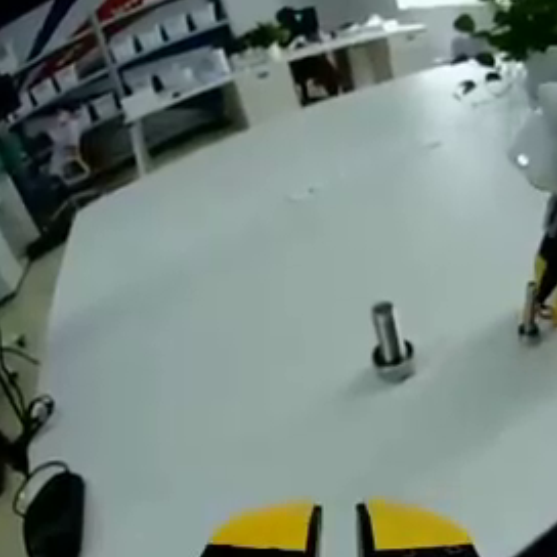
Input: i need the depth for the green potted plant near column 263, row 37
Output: 2811 mm
